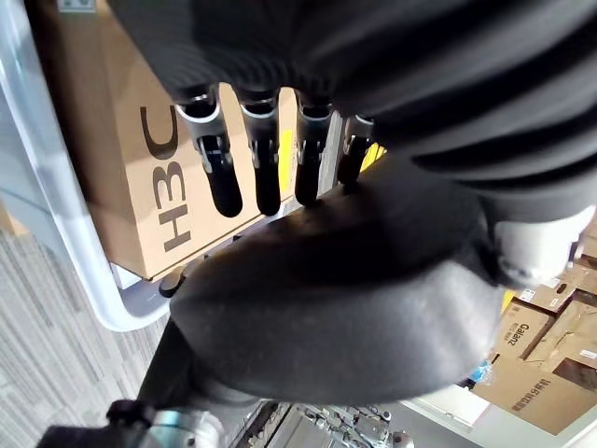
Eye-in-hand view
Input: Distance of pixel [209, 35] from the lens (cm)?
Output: 7.2
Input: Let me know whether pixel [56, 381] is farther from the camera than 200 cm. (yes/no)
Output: no
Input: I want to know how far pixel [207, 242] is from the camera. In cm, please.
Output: 38.6
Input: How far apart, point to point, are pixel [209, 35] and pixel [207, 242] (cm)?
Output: 33.5
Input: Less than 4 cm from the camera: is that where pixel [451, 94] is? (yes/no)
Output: no
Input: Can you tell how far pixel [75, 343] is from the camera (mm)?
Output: 871
